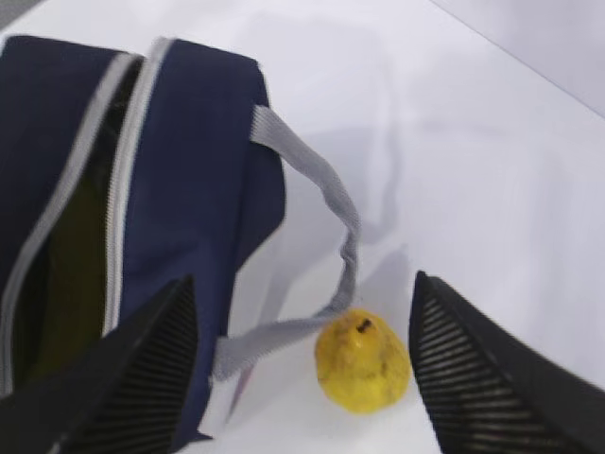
Question: The spot at pixel (326, 157) closer than 80 centimeters to the lens?
Answer: Yes

Question: Distance of the spot at pixel (63, 373) from the lens, in centimeters? A rough figure will do.
Answer: 8 centimeters

Question: Depth of the spot at pixel (552, 209) from the viewer, in centimeters? A rough figure will do.
Answer: 40 centimeters

Question: What distance is the spot at pixel (556, 61) from the camera at, in centimeters? A rough figure will do.
Answer: 45 centimeters

Question: How much greater is the camera distance to the spot at pixel (554, 316) than to the spot at pixel (343, 375), in centimeters? A rough figure will do.
Answer: 6 centimeters

